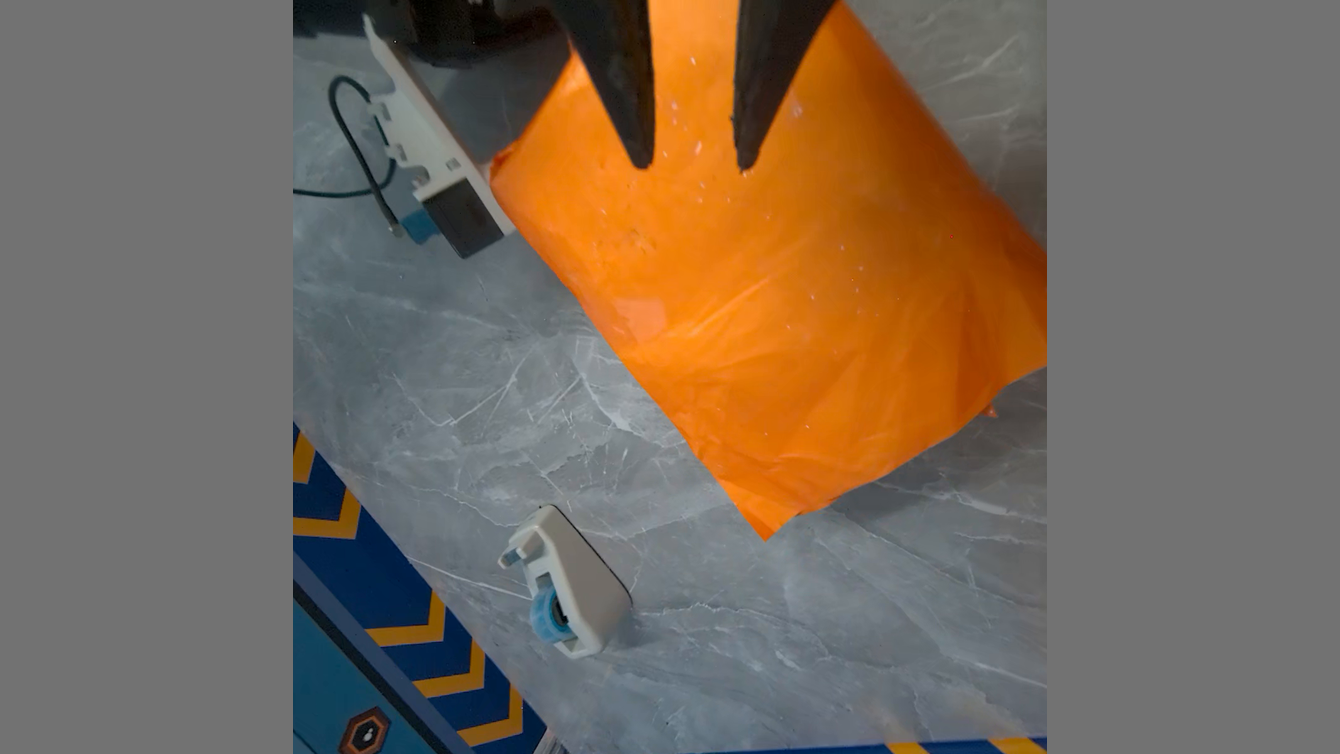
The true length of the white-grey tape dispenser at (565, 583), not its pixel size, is 5 inches.
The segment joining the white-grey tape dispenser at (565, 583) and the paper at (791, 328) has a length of 11 inches.
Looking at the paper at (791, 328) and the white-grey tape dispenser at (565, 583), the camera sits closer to the paper.
